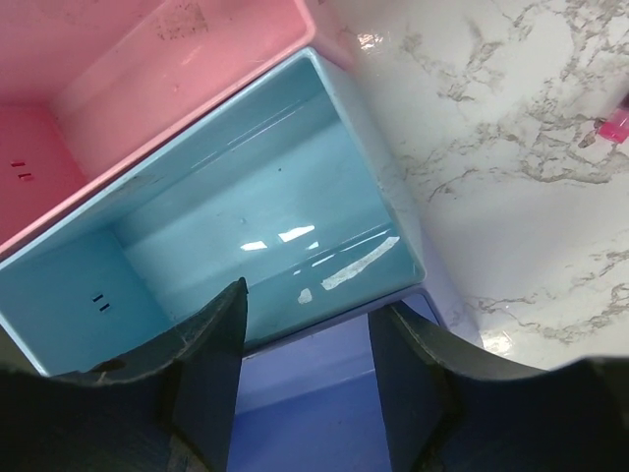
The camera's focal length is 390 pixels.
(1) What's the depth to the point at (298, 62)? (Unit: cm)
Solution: 10.5cm
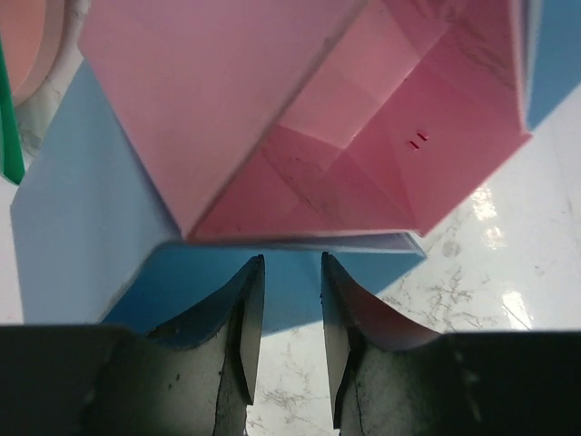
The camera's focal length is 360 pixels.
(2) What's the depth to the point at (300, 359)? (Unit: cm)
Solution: 30.4cm
